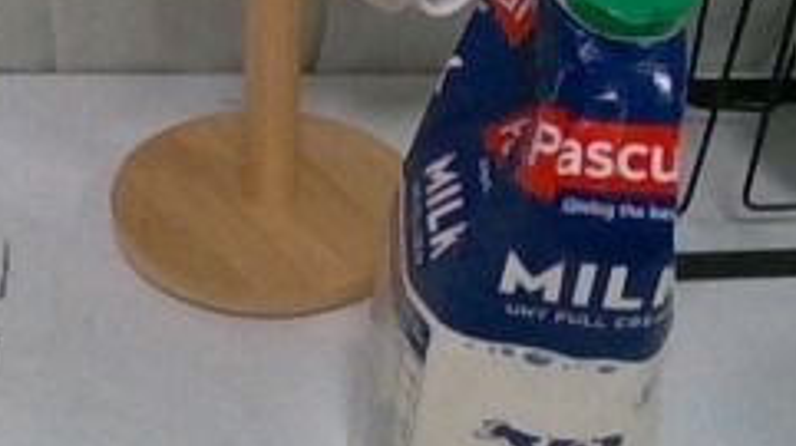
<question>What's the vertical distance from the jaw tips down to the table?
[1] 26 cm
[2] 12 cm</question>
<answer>[1]</answer>
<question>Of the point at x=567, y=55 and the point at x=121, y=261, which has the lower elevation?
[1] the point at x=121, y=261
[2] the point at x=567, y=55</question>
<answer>[1]</answer>
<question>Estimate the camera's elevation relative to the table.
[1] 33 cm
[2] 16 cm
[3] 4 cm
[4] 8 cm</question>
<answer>[1]</answer>
